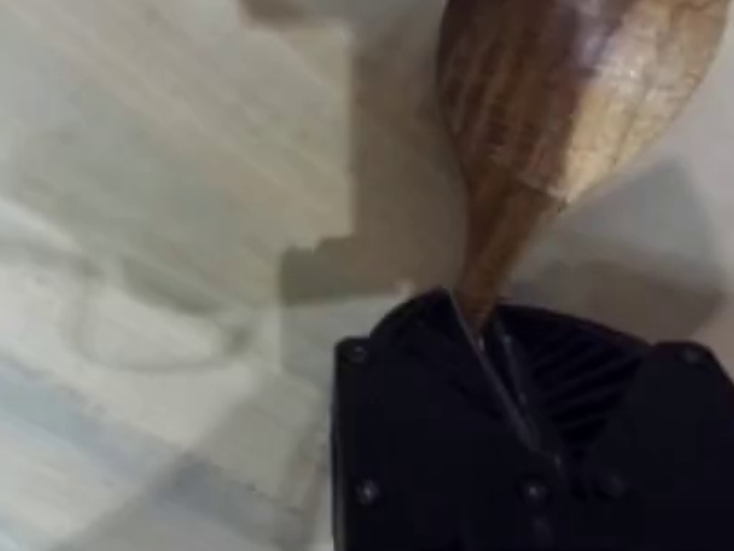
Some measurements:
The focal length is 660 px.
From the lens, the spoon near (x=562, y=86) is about 18 centimetres away.
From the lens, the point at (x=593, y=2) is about 17 centimetres away.
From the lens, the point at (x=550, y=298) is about 23 centimetres away.
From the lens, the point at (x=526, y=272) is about 23 centimetres away.
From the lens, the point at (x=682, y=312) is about 24 centimetres away.
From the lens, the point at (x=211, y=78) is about 18 centimetres away.
